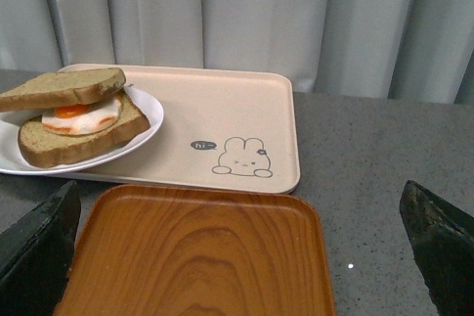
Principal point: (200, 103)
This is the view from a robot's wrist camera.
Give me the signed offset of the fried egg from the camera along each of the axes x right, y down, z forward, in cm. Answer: -13.1, 1.7, 42.0
